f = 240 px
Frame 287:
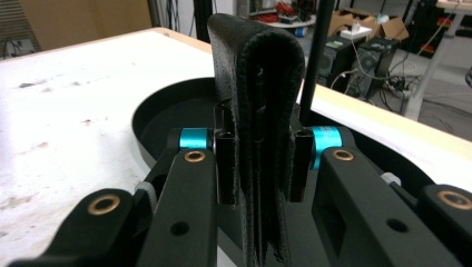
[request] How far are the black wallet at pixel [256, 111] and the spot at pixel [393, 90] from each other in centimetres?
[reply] 193.1 cm
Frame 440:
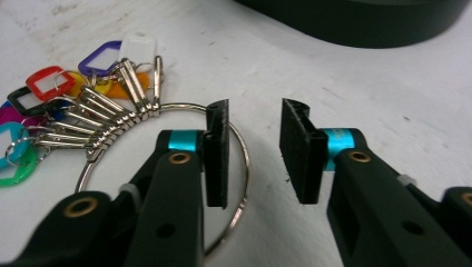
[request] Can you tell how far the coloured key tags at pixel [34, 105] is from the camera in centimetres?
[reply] 13.2 cm
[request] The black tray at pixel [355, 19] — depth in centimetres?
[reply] 14.4 cm
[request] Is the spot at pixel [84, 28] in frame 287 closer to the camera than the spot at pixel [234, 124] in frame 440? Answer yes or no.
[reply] no
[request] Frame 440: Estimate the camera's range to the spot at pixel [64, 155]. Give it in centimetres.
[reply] 13.0 cm
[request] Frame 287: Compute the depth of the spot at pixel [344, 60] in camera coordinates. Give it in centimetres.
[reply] 143.7 cm
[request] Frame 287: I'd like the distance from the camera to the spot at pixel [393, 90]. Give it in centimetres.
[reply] 165.5 cm
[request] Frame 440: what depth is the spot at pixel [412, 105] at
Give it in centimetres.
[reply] 13.1 cm
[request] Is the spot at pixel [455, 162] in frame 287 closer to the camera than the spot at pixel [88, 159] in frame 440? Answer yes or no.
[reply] no
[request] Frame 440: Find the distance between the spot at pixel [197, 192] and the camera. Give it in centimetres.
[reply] 6.1 cm
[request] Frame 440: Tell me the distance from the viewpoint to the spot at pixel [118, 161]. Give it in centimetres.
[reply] 12.6 cm
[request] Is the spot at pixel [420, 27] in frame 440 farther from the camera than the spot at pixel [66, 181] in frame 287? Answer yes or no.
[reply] no
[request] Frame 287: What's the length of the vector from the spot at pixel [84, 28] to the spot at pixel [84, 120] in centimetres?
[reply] 162.9 cm
